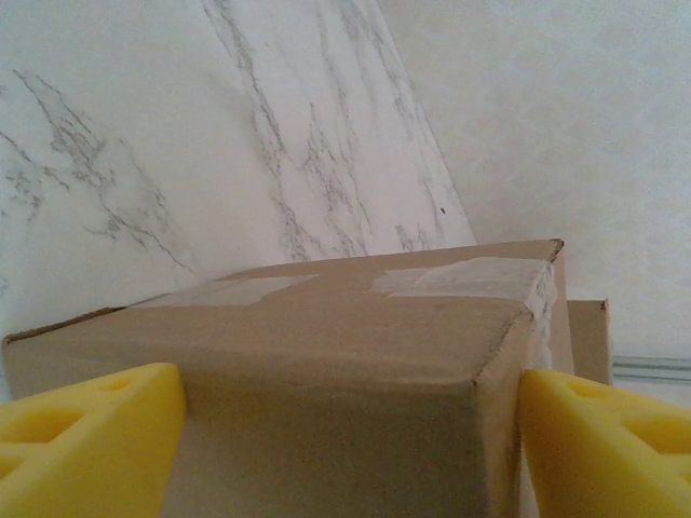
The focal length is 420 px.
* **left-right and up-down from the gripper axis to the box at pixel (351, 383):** 0.1 centimetres to the right; 1.7 centimetres up
